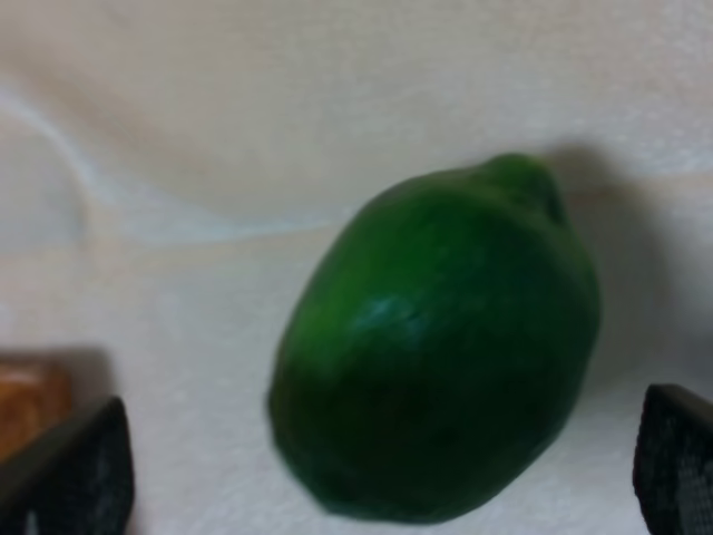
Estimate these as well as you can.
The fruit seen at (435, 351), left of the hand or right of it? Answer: Right
